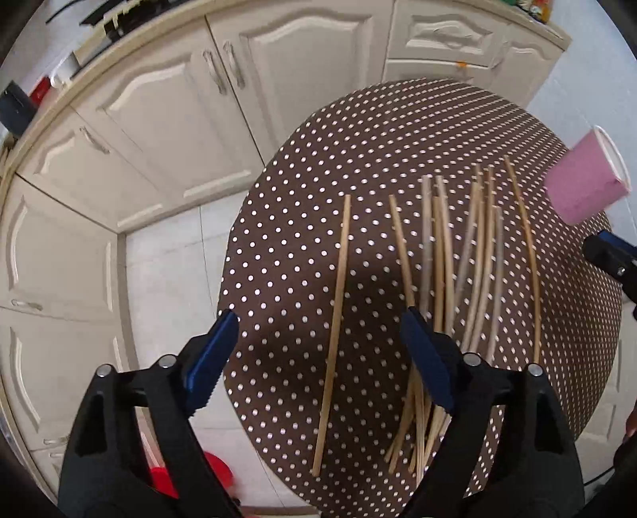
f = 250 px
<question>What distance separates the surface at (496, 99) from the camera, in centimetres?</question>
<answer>23.5 centimetres</answer>
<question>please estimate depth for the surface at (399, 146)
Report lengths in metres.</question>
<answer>0.210 metres</answer>
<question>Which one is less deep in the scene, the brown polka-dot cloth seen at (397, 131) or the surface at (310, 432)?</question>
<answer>the surface at (310, 432)</answer>
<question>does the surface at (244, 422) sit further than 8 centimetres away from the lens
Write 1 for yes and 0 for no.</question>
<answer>1</answer>
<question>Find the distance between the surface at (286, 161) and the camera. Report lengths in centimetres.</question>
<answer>21.0 centimetres</answer>
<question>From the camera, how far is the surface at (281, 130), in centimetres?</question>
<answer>68.8 centimetres</answer>
